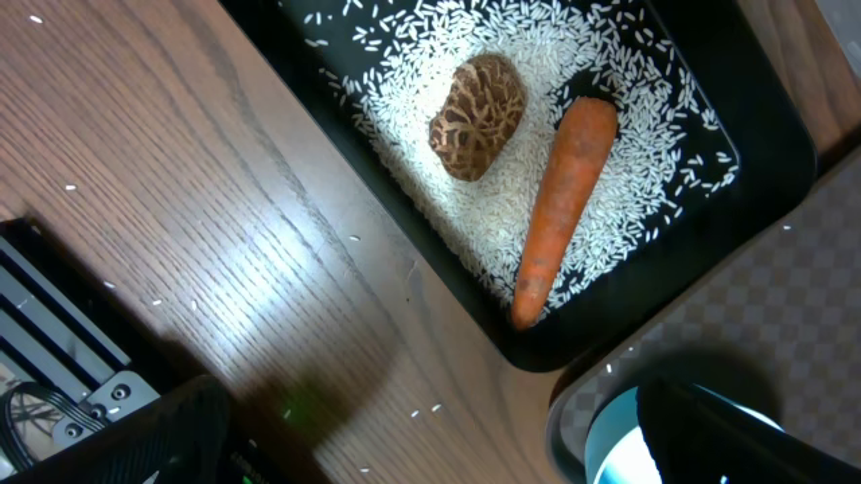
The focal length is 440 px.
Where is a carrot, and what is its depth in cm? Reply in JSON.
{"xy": [589, 123], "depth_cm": 22.0}
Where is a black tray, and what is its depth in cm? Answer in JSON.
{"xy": [706, 28], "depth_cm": 21.8}
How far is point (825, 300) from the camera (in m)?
0.273
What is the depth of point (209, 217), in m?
0.257
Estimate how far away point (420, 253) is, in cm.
25.1
